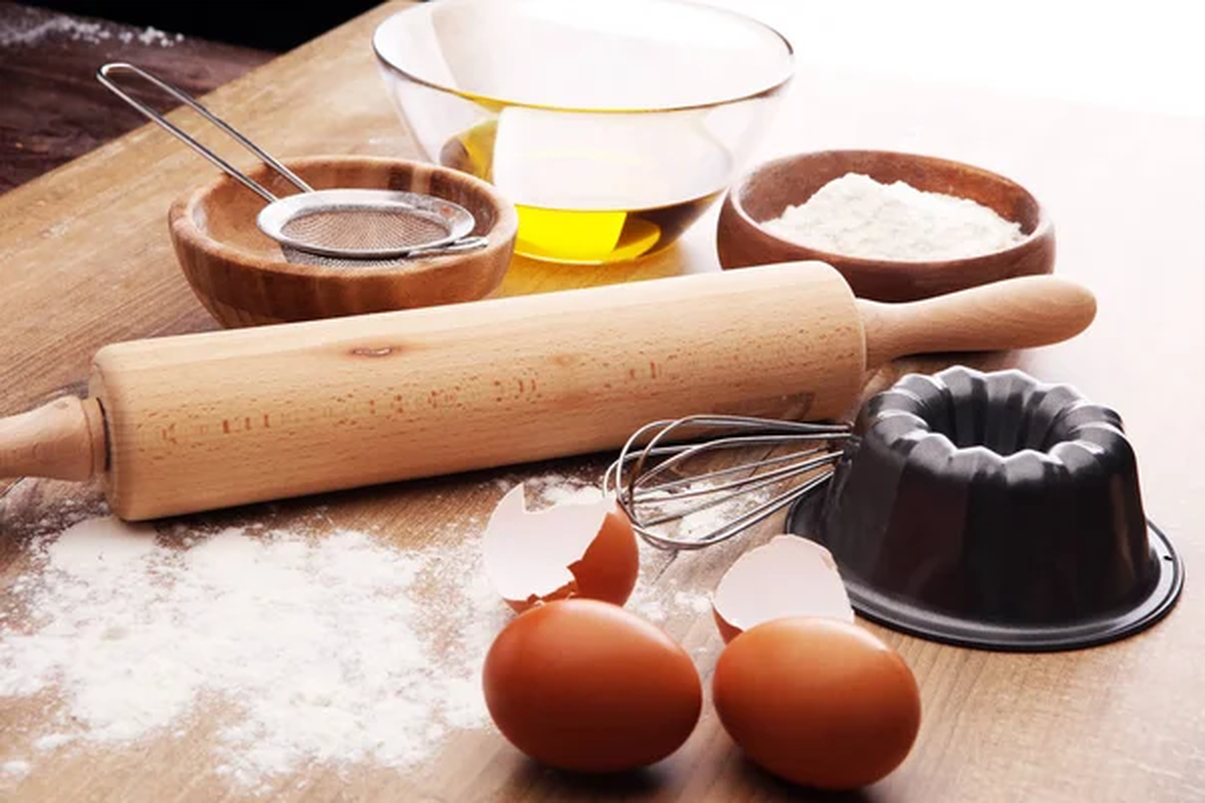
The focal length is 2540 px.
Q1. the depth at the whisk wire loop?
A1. Approximately 0.834 meters.

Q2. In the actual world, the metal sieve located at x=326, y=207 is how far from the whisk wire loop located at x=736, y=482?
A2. I'd say 0.205 meters.

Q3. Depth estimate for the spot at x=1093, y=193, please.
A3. Close to 1.106 meters.

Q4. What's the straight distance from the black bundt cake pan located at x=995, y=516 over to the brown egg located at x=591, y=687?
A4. Best guess: 0.147 meters.

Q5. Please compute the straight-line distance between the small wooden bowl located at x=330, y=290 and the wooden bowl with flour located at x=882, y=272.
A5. The distance is about 0.204 meters.

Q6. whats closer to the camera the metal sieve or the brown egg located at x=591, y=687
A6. The brown egg is in front.

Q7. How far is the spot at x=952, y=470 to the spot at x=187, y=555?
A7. The distance is about 0.238 meters.

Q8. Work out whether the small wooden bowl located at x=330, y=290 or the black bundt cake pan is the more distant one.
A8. I'd go with the small wooden bowl.

